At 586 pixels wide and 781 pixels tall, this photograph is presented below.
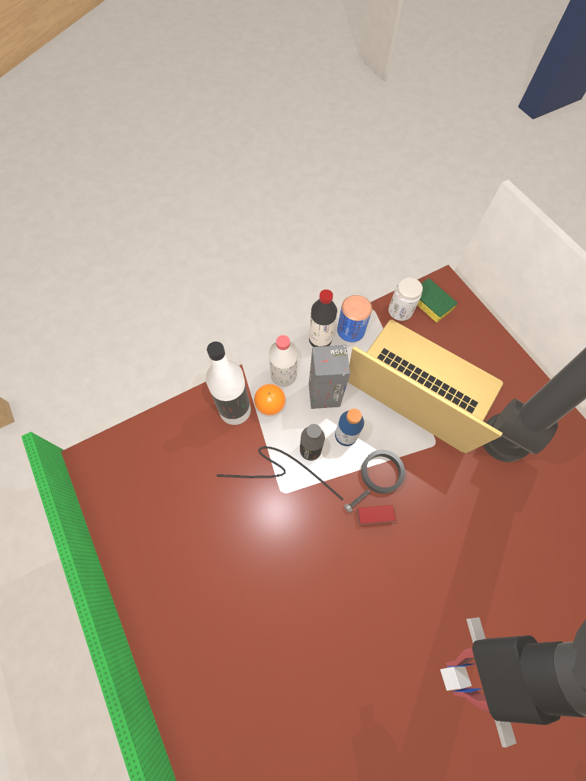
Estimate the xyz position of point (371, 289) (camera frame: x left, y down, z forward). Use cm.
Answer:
(-43.1, -55.1, 228.2)

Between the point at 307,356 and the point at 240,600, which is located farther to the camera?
the point at 307,356

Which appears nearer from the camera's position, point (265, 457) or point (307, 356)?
point (265, 457)

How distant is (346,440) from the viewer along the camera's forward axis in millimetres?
941

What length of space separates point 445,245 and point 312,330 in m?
1.758

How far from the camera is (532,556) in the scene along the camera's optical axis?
34.94 inches

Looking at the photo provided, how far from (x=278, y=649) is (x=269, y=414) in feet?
1.565

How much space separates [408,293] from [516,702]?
2.669ft

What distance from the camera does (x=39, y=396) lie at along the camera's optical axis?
2.010m

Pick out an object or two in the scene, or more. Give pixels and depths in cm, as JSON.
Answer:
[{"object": "laptop", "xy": [433, 375], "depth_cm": 104.3}]

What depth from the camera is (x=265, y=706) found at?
2.553 ft

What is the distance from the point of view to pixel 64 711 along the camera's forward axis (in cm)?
151.5

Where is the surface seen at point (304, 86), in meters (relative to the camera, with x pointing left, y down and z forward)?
(-0.084, -2.172, 2.989)

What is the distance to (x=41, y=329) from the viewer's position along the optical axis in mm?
2159

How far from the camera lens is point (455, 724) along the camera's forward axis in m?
0.770

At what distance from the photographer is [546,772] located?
743mm

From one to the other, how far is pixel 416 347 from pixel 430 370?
71mm

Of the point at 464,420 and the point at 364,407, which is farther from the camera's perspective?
the point at 364,407
